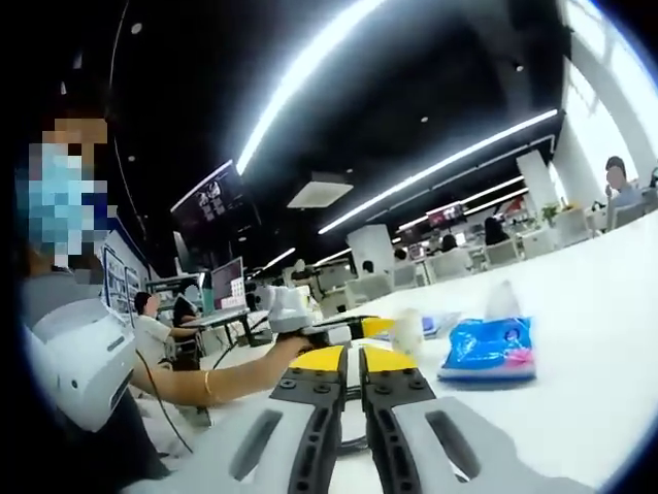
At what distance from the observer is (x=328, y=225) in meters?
5.320

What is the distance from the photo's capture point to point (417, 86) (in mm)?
1922

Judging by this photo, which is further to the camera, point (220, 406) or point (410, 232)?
point (410, 232)

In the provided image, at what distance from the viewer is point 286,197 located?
4.292 m

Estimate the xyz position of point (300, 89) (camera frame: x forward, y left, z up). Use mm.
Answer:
(1841, 339, 1638)

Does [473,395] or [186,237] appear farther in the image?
[186,237]

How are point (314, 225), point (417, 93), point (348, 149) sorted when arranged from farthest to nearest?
point (314, 225)
point (348, 149)
point (417, 93)

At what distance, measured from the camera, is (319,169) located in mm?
3575

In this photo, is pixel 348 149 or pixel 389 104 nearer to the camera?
pixel 389 104

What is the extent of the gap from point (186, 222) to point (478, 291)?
1463 mm

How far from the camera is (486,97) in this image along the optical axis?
6.466 ft

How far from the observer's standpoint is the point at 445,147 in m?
3.411

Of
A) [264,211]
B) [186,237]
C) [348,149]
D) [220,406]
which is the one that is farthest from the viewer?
[264,211]

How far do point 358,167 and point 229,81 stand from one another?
108.53 inches

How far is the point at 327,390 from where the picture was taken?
0.069 metres

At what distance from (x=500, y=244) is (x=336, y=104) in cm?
262.0

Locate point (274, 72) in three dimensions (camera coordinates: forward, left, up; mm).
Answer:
(1517, 554, 1614)

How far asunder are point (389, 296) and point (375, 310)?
15.29 inches

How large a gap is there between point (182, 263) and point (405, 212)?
4962 millimetres

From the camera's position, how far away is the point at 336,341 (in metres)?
0.301

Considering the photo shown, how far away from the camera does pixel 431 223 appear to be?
3.595 metres

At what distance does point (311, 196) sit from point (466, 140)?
10.656ft

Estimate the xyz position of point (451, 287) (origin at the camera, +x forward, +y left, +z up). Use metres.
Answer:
(0.859, -0.542, -0.180)
